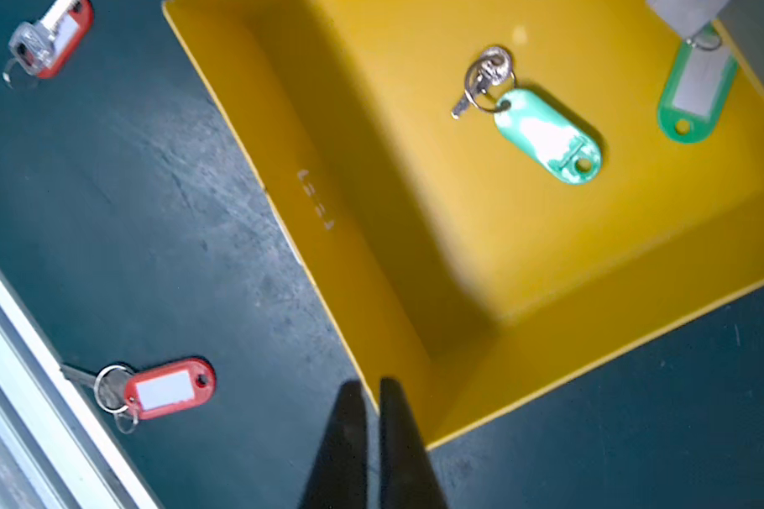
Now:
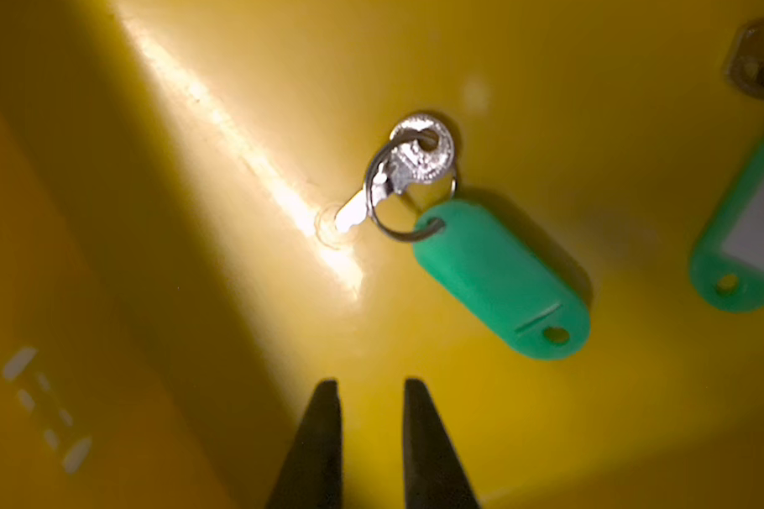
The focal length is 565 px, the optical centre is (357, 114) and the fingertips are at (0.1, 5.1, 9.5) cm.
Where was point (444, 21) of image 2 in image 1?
out of view
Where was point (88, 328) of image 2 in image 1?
[323, 178]
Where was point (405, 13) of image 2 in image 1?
out of view
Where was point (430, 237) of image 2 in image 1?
[505, 111]
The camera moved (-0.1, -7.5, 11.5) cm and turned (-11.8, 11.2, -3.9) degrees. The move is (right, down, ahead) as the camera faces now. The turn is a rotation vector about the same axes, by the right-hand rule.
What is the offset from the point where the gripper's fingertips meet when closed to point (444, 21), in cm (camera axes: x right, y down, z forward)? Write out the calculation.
Match in image 1: out of view, so can't triangulate
Depth by eye ≈ 12.8 cm
Right of the camera = (x − centre x) × depth ÷ focal length = (444 − 357) × 12.8 ÷ 565 = 2.0 cm
Down from the camera = (y − centre y) × depth ÷ focal length = (21 − 114) × 12.8 ÷ 565 = -2.1 cm
Offset = (right, down, depth) − fingertips = (2.0, -2.1, 12.8) − (0.1, 5.1, 9.5) = (1.9, -7.2, 3.3) cm
Would the fingertips close on that exact spot? no
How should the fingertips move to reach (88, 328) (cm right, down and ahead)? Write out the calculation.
Match in image 1: (323, 178)
Lens distortion: small
Corrected for the turn = (323, 178) rotated by (11.8, -11.2, 3.9) degrees = (209, 55)
Parallax in y = 55 − 328 = -273 px
Pixels from centre = 55 − 114 = -59 px
Depth = (focal length × move down − pixels from centre × move ahead) ÷ parallax = (565 × (-7.5) − (-59) × 11.5) ÷ (-273) = (-4237.5 − (-678.5)) ÷ (-273) = -3559 ÷ (-273) = 13.0 cm
Right of the camera ≈ -6.2 cm
Down from the camera ≈ 4.6 cm
Offset = (right, down, depth) − fingertips = (-6.2, 4.6, 13.0) − (0.1, 5.1, 9.5) = (-6.3, -0.5, 3.5) cm
Would the fingertips close on that exact spot? no
